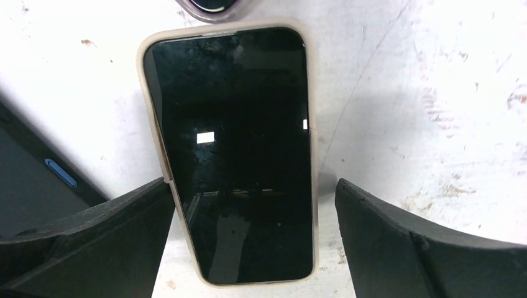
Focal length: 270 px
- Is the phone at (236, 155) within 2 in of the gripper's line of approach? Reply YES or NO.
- YES
